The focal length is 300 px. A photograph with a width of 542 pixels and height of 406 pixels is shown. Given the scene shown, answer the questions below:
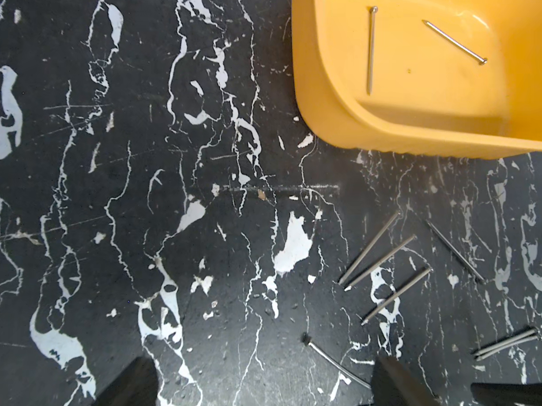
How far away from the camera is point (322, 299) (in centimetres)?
20.9

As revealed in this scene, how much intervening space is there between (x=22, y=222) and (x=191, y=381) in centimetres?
12.8

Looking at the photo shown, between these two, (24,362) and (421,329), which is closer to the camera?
(24,362)

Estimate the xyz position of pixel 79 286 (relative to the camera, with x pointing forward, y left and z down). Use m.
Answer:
(0.166, 0.108, 0.044)

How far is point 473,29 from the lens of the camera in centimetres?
28.6

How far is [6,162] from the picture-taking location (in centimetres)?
16.2

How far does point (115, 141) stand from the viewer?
0.181m

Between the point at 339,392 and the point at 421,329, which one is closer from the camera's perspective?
the point at 339,392

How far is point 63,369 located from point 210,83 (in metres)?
0.183

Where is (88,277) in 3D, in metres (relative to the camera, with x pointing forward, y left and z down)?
(0.168, 0.104, 0.040)

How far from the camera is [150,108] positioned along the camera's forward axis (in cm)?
19.0

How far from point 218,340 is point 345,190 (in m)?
0.134

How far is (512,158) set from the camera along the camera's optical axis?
0.944 ft

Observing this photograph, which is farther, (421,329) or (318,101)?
(421,329)

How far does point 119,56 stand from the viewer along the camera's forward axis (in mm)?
188

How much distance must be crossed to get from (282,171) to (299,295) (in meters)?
0.082

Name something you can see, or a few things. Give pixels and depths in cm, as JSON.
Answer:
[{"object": "yellow storage box", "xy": [334, 121], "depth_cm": 18.2}]

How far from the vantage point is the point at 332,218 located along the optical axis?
0.220 m
